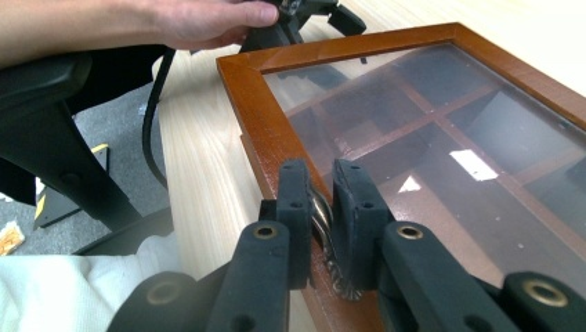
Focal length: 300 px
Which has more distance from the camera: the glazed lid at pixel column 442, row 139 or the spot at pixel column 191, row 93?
the spot at pixel column 191, row 93
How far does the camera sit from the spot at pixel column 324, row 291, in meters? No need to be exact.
0.09 meters
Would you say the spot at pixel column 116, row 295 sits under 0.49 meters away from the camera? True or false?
true
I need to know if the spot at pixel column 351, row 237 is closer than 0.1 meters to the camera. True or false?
true
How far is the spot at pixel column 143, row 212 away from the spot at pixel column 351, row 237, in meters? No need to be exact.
1.31 meters
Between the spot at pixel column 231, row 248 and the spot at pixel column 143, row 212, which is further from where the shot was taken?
the spot at pixel column 143, row 212
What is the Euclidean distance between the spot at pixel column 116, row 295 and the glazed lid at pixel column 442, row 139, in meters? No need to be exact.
0.35 meters
